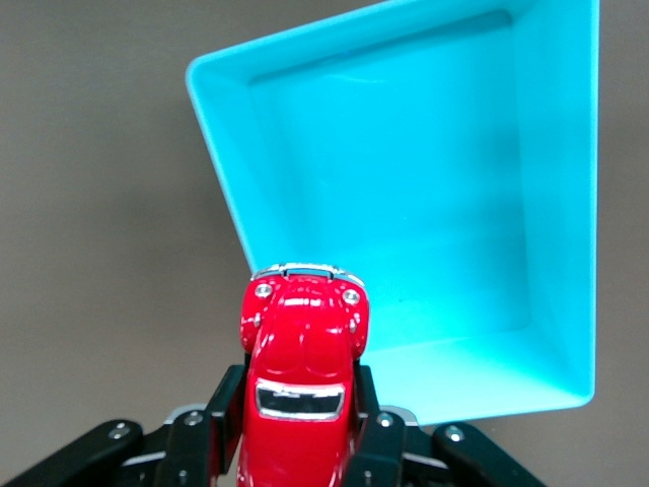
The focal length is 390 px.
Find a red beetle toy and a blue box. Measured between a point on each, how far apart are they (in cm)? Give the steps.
Red beetle toy: at (305, 315), depth ≈ 13.2 cm
Blue box: at (407, 144), depth ≈ 33.4 cm
Offset across the image ≈ 13.3 cm
Depth offset = 33.4 - 13.2 = 20.2 cm
Total distance = √(offset across the image² + depth offset²) = √(13.3² + 20.2²) = 24.2 cm
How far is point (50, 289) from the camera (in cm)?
39.8
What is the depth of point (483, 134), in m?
0.328
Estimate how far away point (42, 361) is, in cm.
43.2
